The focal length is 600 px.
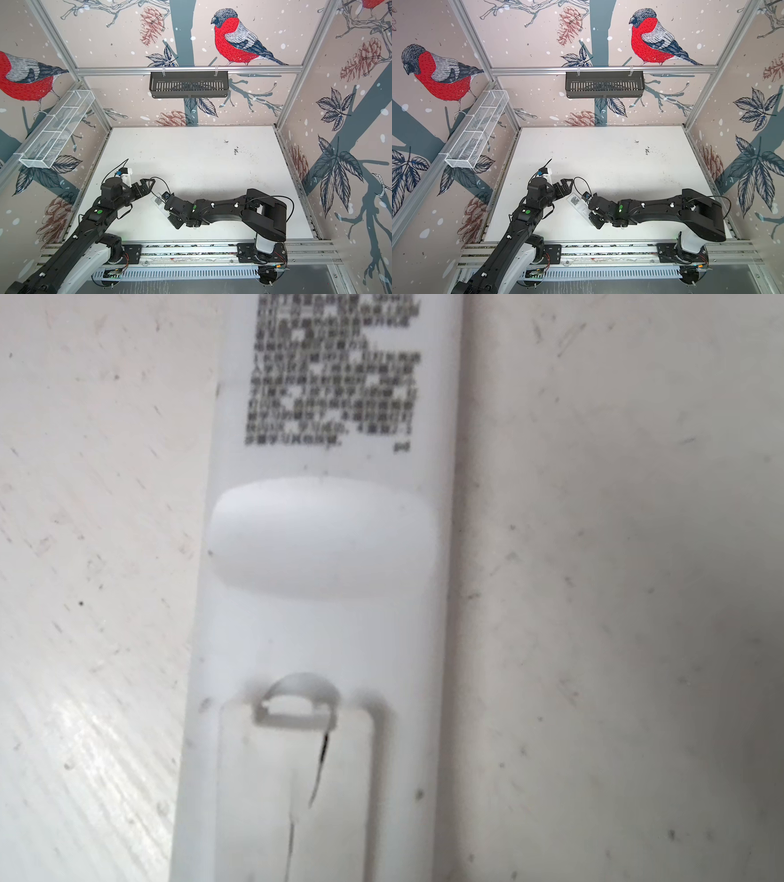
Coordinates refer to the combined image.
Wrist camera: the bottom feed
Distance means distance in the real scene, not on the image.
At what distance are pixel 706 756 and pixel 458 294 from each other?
0.10 meters

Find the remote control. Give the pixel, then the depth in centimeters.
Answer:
(329,530), 11.1 centimeters

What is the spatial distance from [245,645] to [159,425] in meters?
0.06

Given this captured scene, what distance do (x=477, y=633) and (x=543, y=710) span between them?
0.064 feet

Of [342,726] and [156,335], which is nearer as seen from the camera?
[342,726]

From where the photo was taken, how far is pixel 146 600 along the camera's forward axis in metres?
0.12

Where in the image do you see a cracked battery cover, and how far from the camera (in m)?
[298, 835], 0.094 m

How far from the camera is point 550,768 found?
0.402ft

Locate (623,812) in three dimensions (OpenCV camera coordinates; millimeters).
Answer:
(44, 42, 121)

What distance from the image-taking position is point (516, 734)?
123 mm

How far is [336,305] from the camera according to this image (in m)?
0.12

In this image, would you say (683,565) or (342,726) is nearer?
(342,726)

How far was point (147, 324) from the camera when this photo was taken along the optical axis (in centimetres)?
13.7

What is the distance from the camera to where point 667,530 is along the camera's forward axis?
0.432 feet

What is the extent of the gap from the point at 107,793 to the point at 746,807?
128mm

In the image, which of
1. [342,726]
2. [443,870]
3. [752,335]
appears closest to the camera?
[342,726]

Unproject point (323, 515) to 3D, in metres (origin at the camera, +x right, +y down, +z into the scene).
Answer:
(-0.013, -0.012, 0.112)

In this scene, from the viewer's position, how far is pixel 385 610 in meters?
0.11

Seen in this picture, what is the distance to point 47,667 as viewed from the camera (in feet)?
0.40
